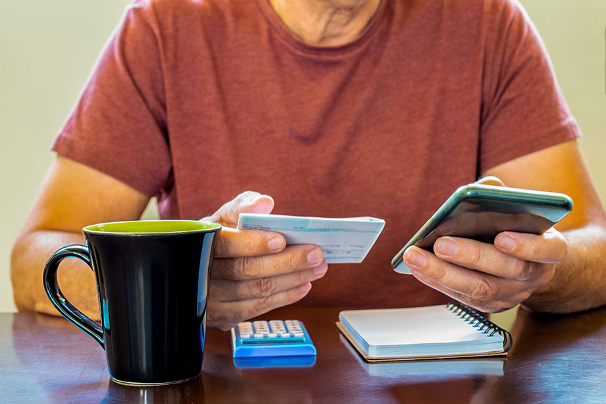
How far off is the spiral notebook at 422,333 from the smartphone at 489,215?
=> 4.8 inches
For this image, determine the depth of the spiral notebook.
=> 29.5 inches
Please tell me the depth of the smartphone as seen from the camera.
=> 27.3 inches
